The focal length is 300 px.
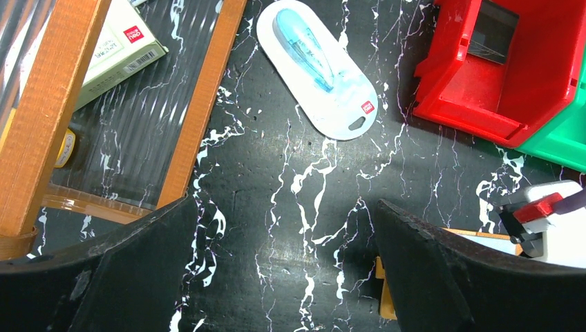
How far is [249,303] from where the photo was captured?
1.003 feet

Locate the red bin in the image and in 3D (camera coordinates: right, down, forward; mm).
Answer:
(498,77), at (246, -107, 345)

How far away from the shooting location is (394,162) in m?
0.33

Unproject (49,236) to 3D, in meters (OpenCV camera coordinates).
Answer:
(-0.232, 0.066, 0.287)

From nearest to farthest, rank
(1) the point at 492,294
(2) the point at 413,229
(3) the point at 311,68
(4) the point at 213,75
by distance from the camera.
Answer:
(1) the point at 492,294
(2) the point at 413,229
(4) the point at 213,75
(3) the point at 311,68

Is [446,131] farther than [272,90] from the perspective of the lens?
Yes

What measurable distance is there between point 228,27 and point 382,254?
0.26m

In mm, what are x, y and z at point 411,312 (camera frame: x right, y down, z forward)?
(44, 51, 104)

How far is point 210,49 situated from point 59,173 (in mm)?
191

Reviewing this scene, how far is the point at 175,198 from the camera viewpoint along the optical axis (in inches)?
10.93

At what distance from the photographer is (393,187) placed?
0.33 m

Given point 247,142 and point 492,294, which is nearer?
point 492,294

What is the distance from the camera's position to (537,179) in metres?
0.35

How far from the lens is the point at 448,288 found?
0.08 meters

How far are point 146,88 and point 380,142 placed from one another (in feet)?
0.82

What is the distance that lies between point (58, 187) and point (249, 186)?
0.596ft

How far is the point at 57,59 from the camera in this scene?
0.14 meters

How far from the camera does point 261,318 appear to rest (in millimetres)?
306

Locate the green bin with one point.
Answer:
(566, 131)
